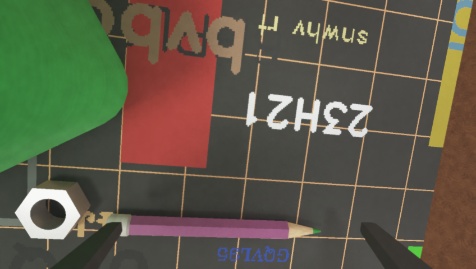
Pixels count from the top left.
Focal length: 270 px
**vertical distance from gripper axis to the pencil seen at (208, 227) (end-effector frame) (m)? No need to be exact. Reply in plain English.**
Approximately 0.01 m down.

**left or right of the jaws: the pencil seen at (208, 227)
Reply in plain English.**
It's left for the pencil seen at (208, 227).

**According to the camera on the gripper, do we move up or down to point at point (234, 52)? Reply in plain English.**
It's up.

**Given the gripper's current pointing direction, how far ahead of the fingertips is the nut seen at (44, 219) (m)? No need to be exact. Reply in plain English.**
0.01 m more.

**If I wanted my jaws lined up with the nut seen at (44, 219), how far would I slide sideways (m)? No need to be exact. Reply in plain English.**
It comes to 0.08 m left.

